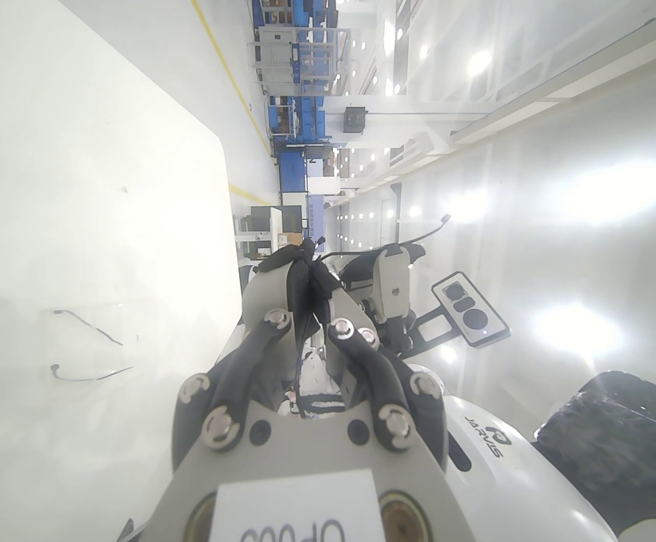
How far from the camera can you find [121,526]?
28.1cm

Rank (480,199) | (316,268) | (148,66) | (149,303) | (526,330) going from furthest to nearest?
(480,199) → (526,330) → (148,66) → (149,303) → (316,268)

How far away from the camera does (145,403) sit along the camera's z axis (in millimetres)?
333

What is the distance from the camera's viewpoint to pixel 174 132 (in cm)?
45.2

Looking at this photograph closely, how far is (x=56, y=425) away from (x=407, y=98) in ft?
22.005

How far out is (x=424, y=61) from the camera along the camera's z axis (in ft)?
16.184

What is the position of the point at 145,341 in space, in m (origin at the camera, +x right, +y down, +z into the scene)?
(-0.254, 0.107, 0.340)

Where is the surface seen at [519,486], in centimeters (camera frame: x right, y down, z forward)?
(28.6, 30.4, 32.0)

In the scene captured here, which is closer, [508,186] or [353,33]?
[508,186]

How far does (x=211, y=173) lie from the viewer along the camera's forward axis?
63.0 centimetres

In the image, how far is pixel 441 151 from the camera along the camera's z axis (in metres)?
5.115

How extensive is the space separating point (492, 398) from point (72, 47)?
225.16 inches

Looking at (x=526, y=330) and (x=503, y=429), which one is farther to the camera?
(x=526, y=330)

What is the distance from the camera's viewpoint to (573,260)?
3.238 m

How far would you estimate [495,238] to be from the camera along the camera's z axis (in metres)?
4.157

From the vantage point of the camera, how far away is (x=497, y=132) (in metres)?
4.187

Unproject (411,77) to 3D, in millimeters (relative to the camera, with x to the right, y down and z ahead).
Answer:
(2239, -4446, 5311)

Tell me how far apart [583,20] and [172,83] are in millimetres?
4971

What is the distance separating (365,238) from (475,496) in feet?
22.474

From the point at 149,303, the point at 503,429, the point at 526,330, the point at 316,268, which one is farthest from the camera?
the point at 526,330

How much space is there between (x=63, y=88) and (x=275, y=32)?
569.6 cm

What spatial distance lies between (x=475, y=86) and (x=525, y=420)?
5.792 metres

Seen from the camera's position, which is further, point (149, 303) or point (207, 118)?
point (207, 118)
